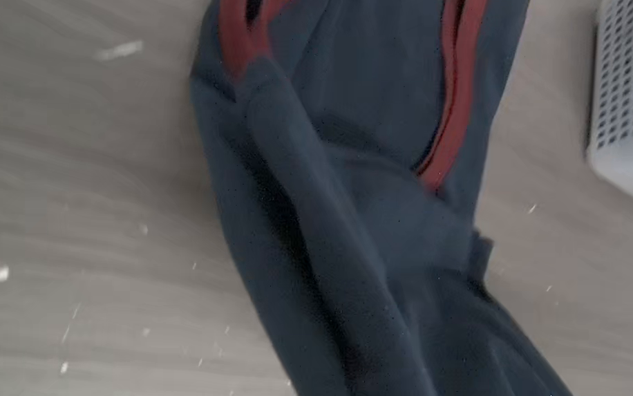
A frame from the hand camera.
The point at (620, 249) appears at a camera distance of 488 mm.
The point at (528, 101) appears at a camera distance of 433 mm.
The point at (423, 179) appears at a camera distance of 329 mm.
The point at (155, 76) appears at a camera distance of 266 mm.
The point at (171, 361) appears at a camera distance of 244 mm.
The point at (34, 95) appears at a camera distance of 238 mm.
